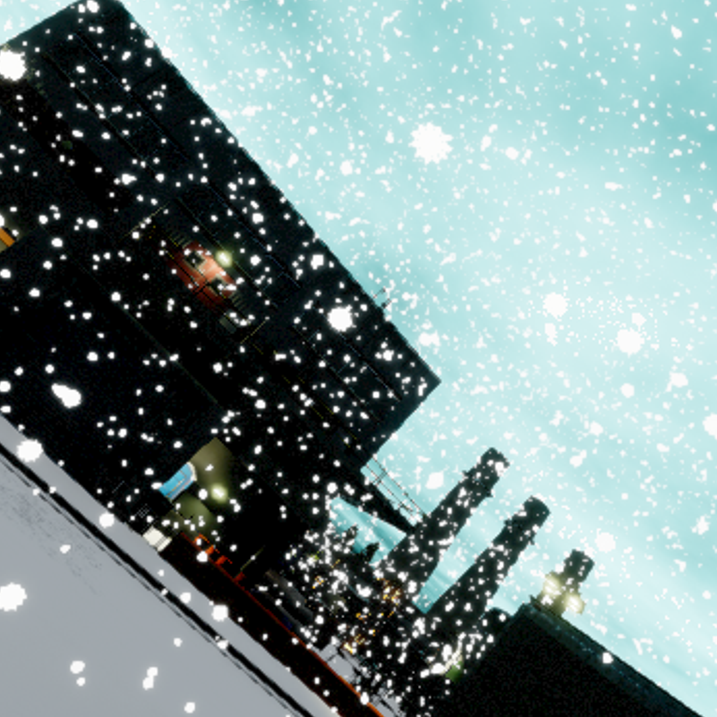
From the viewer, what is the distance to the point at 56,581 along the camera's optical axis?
13.2m

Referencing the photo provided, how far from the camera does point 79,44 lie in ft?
102

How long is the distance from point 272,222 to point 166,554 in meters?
16.9

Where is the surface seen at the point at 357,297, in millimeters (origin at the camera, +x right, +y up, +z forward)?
(132, 3293, 35334)

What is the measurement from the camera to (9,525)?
13.9 metres

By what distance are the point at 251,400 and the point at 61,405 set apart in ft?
36.1

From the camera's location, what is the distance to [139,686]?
11.8m

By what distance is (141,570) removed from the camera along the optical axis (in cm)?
1952

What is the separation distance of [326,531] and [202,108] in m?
21.7

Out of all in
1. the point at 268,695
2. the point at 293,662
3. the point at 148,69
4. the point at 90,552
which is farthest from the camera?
the point at 148,69

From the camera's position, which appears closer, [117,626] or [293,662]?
[117,626]

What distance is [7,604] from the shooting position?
13.4ft

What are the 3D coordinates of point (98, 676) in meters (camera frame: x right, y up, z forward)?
(-3.85, -4.80, 10.72)

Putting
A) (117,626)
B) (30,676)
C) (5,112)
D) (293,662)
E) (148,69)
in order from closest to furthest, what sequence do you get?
(30,676) < (117,626) < (293,662) < (5,112) < (148,69)

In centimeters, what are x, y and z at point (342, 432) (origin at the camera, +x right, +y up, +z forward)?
(-61, -377, 3491)

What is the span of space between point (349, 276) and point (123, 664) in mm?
25214

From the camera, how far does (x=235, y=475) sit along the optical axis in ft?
108

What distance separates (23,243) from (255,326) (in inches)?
490

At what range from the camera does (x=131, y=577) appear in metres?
18.9

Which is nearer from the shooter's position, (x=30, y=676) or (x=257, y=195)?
(x=30, y=676)

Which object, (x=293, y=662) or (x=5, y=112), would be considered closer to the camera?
(x=293, y=662)

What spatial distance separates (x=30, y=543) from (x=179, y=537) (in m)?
10.6

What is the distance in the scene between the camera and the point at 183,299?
3205 cm
